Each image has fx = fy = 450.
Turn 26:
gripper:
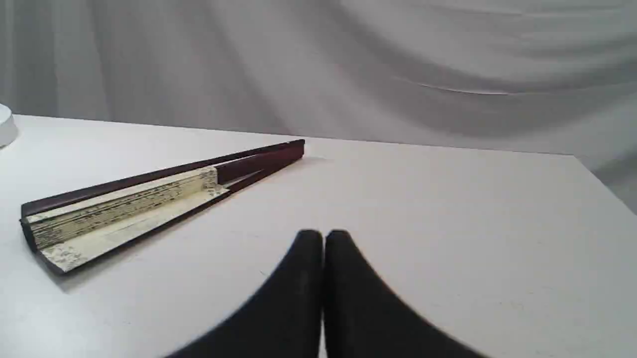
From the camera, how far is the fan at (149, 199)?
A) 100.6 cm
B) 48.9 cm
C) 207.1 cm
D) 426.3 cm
B) 48.9 cm
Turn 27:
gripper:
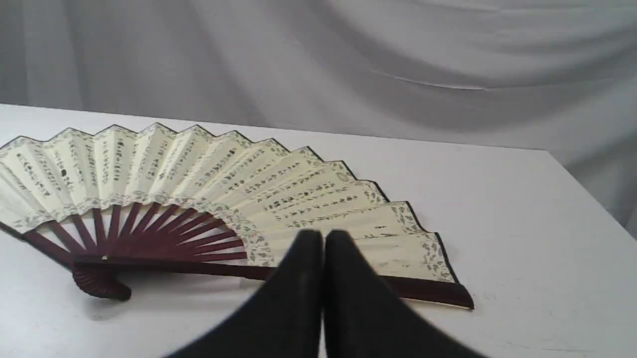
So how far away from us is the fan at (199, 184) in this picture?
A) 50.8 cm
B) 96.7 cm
A) 50.8 cm
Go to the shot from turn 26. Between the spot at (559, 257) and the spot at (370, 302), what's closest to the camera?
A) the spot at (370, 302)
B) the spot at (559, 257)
A) the spot at (370, 302)
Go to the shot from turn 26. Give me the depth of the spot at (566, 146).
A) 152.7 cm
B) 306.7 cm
A) 152.7 cm
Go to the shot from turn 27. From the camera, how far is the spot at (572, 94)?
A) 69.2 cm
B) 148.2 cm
B) 148.2 cm
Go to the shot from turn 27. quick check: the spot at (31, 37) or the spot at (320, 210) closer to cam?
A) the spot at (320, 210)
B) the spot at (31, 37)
A) the spot at (320, 210)
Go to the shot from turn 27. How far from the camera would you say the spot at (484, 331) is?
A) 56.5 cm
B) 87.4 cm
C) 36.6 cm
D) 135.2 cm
C) 36.6 cm
